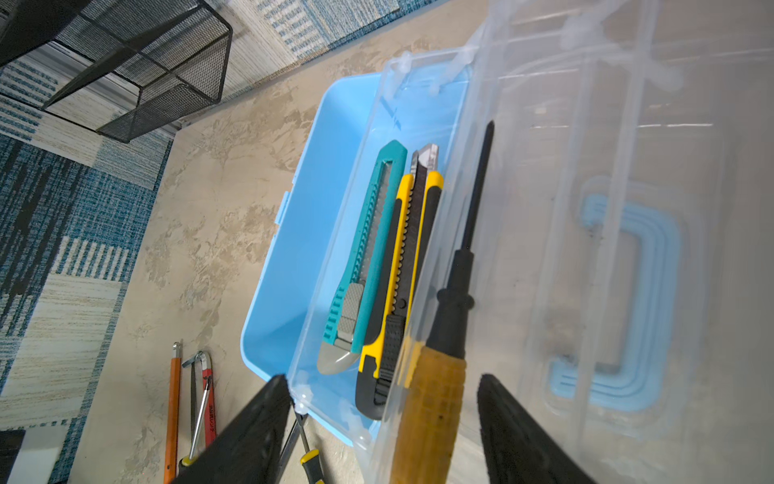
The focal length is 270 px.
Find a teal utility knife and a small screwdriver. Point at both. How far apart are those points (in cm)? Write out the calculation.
Teal utility knife: pixel (348, 315), depth ≈ 17.7 cm
Small screwdriver: pixel (310, 461), depth ≈ 24.6 cm
Gap in the image plane ≈ 14.8 cm
Depth gap = 24.6 - 17.7 = 6.9 cm
Distance = √(gap in the image plane² + depth gap²) = √(14.8² + 6.9²) = 16.3 cm
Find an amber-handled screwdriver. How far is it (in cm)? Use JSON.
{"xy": [433, 400], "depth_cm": 10.2}
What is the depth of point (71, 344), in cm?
54.6
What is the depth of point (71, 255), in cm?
54.9
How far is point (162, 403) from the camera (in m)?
0.405
